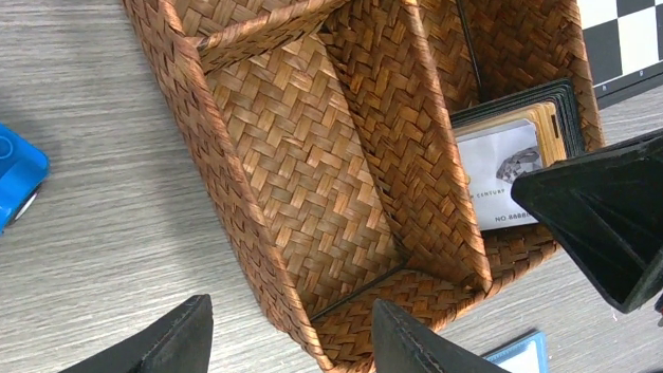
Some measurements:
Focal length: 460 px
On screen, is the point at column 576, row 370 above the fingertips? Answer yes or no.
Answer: No.
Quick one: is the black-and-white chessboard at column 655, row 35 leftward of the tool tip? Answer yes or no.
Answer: No
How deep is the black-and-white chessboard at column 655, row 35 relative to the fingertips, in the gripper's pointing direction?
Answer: 21.9 cm from the fingertips.
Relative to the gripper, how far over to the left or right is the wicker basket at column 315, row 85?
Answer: For the wicker basket at column 315, row 85: 1.3 cm to the right.
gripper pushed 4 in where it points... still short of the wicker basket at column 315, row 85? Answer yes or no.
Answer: Yes
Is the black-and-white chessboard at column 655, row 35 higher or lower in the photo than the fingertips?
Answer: The black-and-white chessboard at column 655, row 35 is higher in the photo.
